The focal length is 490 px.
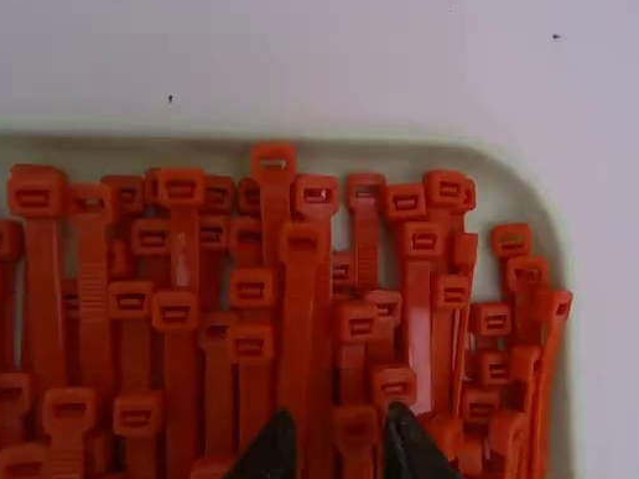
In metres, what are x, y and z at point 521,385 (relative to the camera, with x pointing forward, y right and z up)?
(0.110, 0.048, -0.034)

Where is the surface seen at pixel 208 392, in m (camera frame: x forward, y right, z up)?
(0.101, -0.023, -0.032)

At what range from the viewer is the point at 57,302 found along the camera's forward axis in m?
0.099

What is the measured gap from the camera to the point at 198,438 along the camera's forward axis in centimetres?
10.1

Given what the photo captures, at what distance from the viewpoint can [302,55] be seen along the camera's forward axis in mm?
123

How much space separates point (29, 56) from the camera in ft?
0.362

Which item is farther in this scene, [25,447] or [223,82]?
[223,82]

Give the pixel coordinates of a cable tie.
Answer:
[302,326]

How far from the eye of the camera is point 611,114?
0.456 feet

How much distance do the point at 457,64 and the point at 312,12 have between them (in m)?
0.041

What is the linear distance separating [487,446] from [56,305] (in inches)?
3.88

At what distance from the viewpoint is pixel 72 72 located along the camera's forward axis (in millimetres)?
111

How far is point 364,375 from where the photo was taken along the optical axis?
105 mm

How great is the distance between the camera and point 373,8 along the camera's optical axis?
12.8cm

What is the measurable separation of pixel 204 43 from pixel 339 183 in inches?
1.86

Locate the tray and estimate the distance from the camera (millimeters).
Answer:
(477, 156), 121 millimeters

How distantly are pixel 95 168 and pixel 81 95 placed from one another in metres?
0.018

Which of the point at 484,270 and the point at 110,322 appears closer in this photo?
the point at 110,322
